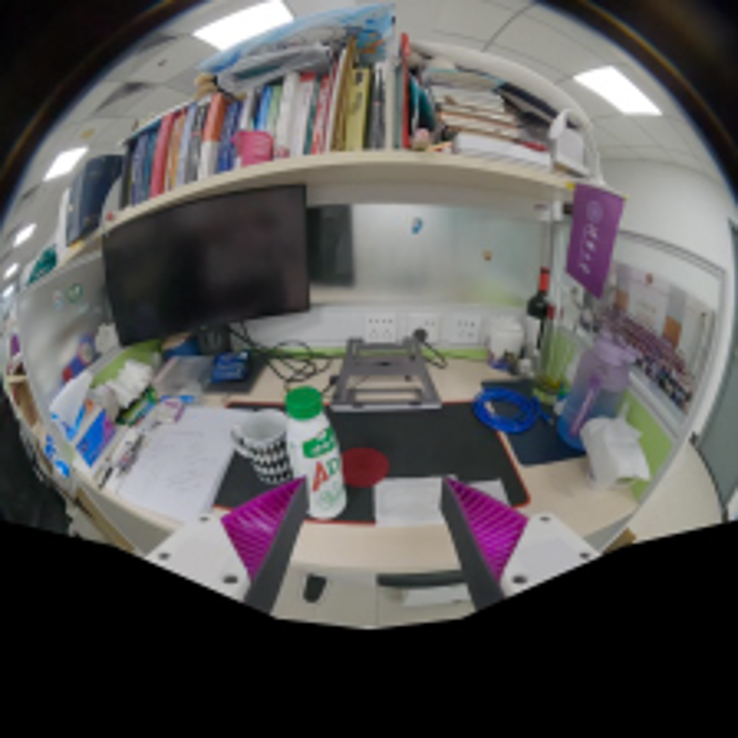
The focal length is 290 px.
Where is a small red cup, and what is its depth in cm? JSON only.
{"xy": [364, 476], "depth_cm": 38.3}
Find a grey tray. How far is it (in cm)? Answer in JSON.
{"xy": [373, 373], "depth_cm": 61.7}
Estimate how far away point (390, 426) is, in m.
0.48
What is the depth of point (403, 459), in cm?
41.0
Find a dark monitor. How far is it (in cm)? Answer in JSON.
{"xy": [225, 258], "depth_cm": 54.6}
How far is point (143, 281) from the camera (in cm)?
48.5
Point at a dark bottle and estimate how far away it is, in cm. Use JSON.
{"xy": [541, 314], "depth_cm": 59.2}
